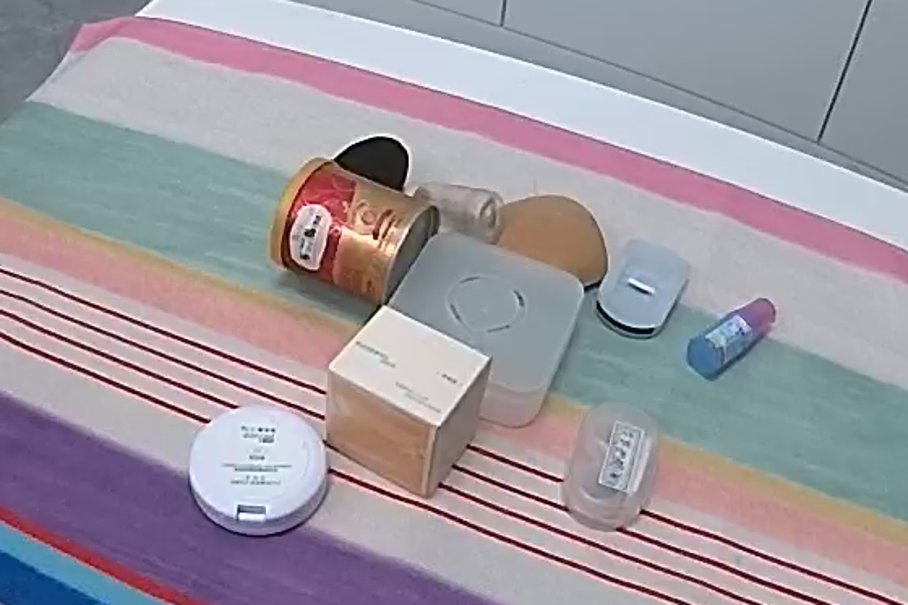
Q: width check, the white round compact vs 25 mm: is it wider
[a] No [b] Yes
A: [b] Yes
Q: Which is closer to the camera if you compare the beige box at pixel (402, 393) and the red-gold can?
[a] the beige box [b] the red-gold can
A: [a] the beige box
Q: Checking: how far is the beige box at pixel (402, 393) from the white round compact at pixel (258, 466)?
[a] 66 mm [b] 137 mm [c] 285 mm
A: [a] 66 mm
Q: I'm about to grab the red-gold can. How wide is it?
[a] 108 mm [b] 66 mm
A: [b] 66 mm
